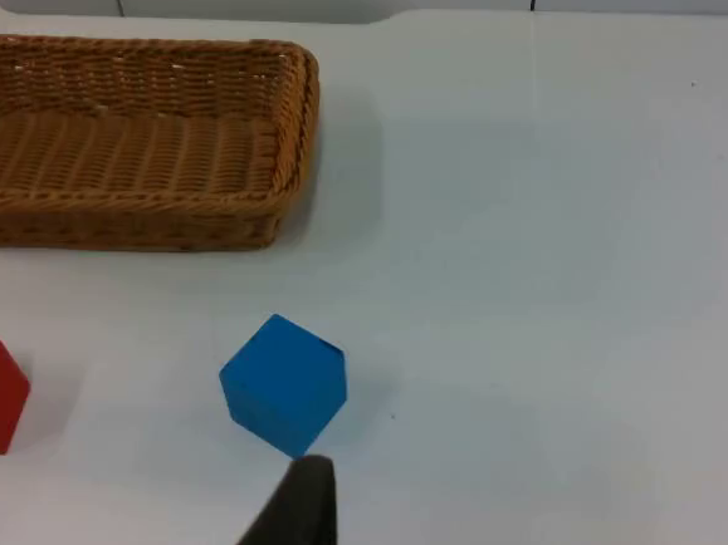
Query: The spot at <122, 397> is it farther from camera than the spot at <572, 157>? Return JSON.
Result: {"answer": false}
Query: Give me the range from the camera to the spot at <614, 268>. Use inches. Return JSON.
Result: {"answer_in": 20.2}
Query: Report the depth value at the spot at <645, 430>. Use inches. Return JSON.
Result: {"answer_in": 17.0}
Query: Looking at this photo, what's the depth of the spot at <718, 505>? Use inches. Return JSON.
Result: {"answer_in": 15.8}
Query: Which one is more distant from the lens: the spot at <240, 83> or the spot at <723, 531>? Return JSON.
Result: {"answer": "spot at <240, 83>"}
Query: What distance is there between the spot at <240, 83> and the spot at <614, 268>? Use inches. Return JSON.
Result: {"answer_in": 12.3}
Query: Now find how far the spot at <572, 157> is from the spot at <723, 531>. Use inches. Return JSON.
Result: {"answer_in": 11.8}
